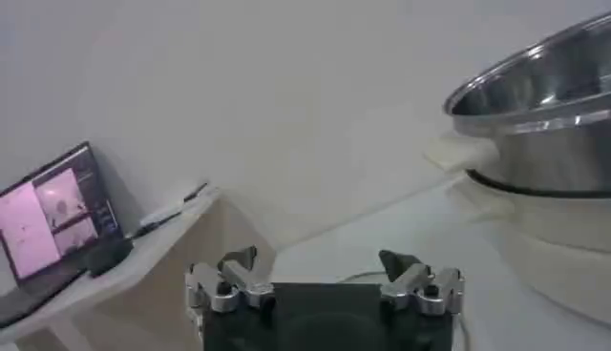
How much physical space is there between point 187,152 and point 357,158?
1.317ft

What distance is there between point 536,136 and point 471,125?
6.0 centimetres

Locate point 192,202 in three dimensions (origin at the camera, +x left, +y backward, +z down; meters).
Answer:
(0.243, -0.687, 0.059)

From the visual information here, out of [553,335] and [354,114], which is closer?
[553,335]

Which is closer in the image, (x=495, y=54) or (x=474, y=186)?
(x=474, y=186)

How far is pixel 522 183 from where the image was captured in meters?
0.27

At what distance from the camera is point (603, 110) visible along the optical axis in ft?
0.64

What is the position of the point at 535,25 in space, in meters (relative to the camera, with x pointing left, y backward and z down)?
(-0.412, -0.556, -0.268)

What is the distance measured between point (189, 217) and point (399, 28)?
54.7cm

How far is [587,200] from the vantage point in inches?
8.98

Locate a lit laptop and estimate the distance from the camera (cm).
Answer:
(52, 219), 81.9 cm

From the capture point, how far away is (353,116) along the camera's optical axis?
0.67 meters

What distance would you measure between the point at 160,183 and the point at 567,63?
81.2 cm

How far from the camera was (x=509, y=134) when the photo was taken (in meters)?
0.25

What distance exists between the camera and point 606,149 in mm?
205

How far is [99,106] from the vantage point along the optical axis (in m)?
0.75

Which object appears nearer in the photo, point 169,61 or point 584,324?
point 584,324

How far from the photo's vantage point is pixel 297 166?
722 millimetres
